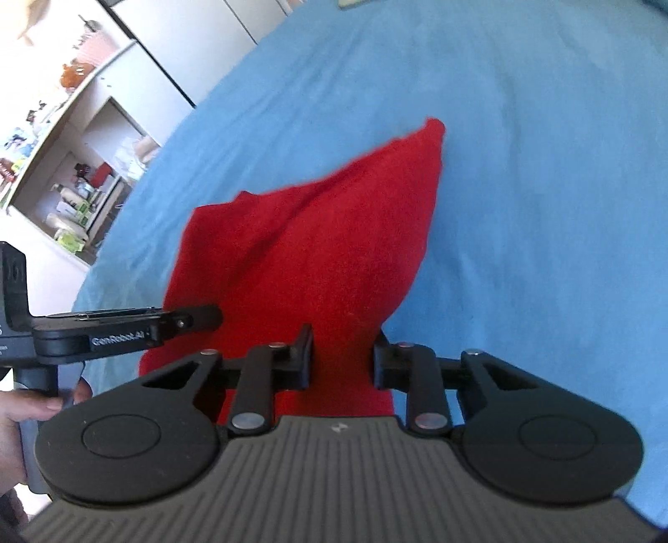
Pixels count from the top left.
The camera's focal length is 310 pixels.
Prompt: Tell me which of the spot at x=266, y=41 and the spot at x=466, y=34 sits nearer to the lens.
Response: the spot at x=466, y=34

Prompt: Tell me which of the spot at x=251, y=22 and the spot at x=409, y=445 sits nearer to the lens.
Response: the spot at x=409, y=445

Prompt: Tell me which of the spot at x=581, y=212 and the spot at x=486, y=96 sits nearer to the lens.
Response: the spot at x=581, y=212

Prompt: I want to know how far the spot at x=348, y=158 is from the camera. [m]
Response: 0.295 meters

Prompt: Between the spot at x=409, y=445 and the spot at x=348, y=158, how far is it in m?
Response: 0.281 meters

